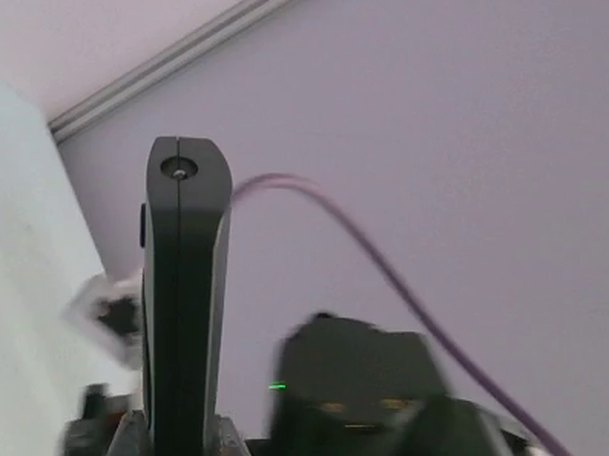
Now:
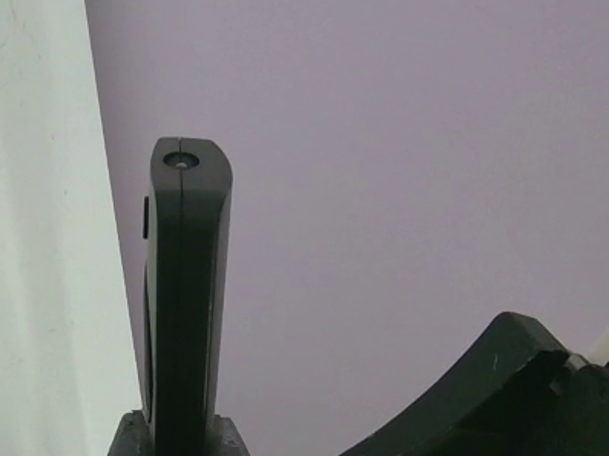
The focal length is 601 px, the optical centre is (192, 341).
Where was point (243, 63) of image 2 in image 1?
hidden
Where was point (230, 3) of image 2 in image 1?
hidden
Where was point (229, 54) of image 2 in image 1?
hidden
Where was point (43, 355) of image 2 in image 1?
out of view
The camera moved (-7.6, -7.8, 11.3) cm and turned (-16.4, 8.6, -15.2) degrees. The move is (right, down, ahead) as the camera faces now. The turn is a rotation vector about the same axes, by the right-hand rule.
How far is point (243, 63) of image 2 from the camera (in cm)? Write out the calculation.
In image 1: hidden, so can't triangulate
Depth by eye: about 68.2 cm
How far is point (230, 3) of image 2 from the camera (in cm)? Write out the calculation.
In image 1: hidden, so can't triangulate
Depth by eye: about 67.2 cm
